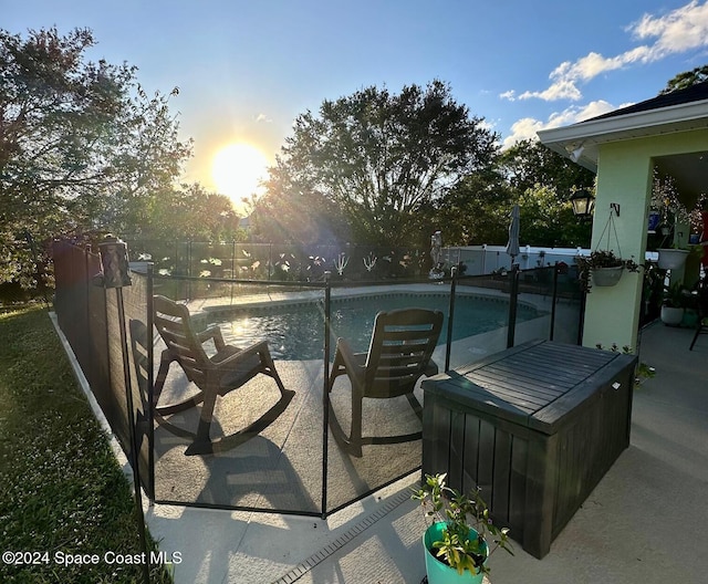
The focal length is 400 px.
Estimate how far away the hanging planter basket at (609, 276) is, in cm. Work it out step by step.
Edge pixels: (590, 275), (622, 273)
True size ≈ 33.8 cm
Apparent size = sqrt((622 - 590)^2 + (275 - 273)^2) = 32 px
Distance from the camera = focal length * true size / apparent size = 400 * 33.8 / 32 = 422.5 cm
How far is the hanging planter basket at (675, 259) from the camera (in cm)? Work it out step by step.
Edge pixels: (657, 258), (686, 258)
True size ≈ 33.1 cm
Apparent size = 686 - 657 = 29 px
Distance from the camera = focal length * true size / apparent size = 400 * 33.1 / 29 = 456.6 cm
